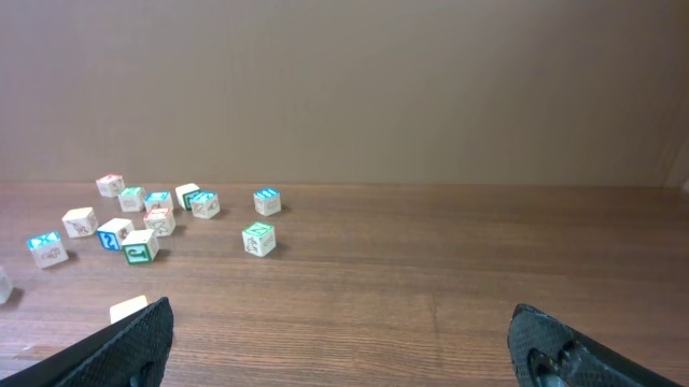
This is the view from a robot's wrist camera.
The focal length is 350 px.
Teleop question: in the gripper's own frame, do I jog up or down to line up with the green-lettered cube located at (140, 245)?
down
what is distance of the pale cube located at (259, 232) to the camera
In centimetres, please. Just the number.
42.9
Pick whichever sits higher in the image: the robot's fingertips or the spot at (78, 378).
The robot's fingertips
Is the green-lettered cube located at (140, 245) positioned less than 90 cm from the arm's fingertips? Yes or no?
Yes
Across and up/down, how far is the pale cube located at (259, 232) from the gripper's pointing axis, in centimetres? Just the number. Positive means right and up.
(-10.2, -15.2)
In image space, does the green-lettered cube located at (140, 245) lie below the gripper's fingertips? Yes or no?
No
